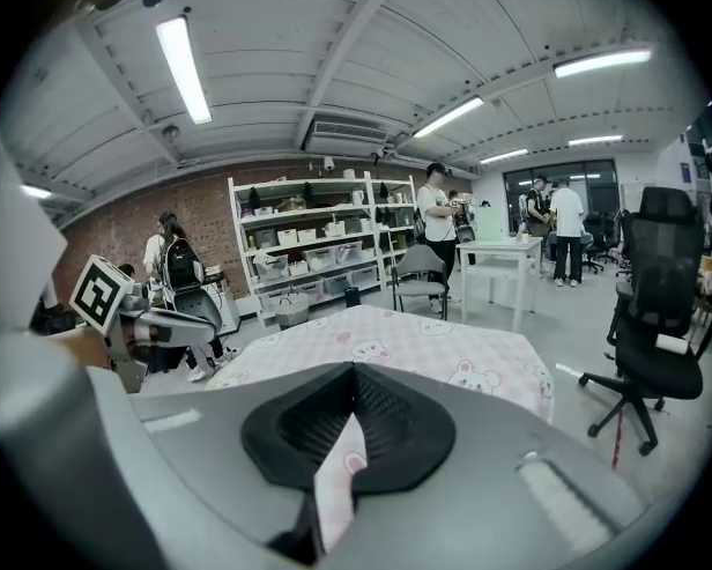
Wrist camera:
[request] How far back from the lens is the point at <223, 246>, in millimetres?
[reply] 2305 millimetres
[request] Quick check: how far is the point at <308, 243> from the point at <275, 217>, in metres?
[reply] 0.56 metres
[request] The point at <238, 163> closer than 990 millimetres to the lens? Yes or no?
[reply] no
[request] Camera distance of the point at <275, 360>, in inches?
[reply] 15 inches
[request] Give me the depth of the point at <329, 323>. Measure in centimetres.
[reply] 52 centimetres
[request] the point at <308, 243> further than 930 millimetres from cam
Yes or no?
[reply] yes
